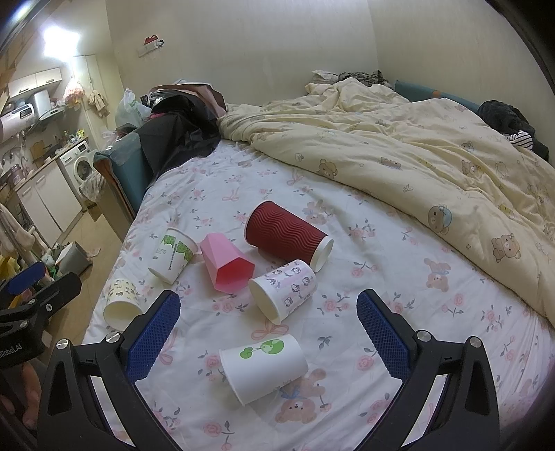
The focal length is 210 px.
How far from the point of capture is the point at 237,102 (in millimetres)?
1328

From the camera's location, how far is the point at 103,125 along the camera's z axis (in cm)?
204.9

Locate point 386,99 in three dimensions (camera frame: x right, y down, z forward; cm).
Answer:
(61.8, -68.8, 83.6)

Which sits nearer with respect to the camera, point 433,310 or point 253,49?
point 433,310

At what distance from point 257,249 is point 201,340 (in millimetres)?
184

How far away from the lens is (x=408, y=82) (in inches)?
35.93

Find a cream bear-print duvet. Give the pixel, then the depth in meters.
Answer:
(416,152), 0.432 meters

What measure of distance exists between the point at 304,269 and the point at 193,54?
1646 millimetres

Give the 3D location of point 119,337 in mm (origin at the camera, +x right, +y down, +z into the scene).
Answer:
(-61, 43, 63)

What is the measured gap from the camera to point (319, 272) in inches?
12.66

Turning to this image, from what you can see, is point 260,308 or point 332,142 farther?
point 332,142

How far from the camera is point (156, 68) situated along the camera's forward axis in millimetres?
1085

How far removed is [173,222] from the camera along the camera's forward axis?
0.474 m

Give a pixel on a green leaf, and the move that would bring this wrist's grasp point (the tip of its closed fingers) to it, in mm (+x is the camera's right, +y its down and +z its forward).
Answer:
(272, 347), offset (2, 81, 66)

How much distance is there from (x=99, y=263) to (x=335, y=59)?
222.8cm

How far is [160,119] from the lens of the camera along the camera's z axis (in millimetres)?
729

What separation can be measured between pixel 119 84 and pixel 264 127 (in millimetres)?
3291

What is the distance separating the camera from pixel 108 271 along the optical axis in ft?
3.470
